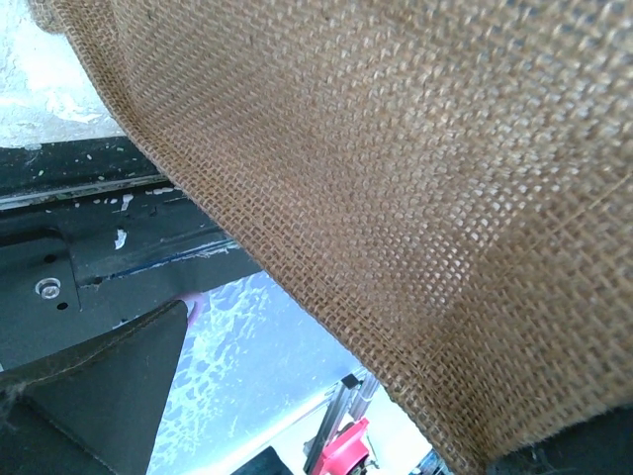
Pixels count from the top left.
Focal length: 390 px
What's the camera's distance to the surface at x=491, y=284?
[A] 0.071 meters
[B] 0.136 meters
[A] 0.071 meters
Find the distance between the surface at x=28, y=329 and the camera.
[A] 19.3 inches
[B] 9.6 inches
[B] 9.6 inches
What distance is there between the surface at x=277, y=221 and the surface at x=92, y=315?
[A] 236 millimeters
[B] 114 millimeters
[A] 236 millimeters
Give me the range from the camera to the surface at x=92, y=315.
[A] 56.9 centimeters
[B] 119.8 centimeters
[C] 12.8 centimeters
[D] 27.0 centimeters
[D] 27.0 centimeters
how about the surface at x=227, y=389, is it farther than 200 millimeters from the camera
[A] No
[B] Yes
[B] Yes
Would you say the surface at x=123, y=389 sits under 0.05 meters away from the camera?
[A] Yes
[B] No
[B] No
